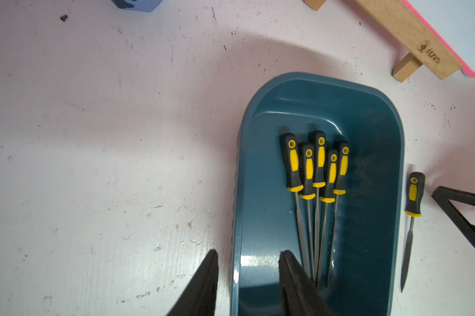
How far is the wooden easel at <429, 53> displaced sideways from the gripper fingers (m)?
right: 0.195 m

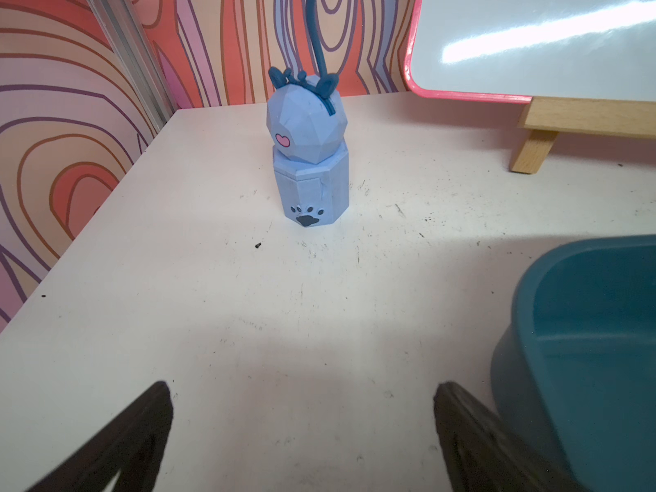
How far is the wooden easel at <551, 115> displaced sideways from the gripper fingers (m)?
right: 0.180 m

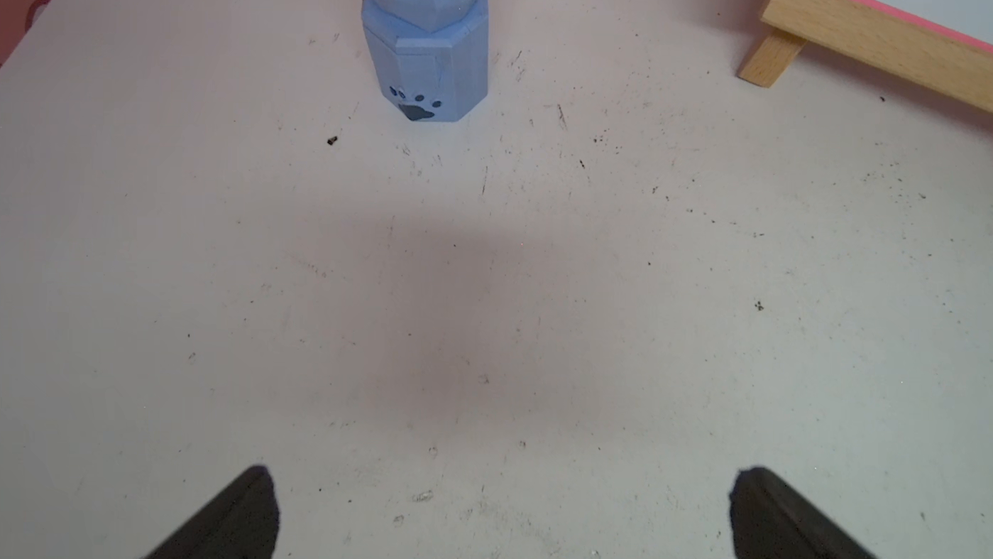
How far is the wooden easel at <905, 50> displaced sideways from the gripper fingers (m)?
right: 0.181 m

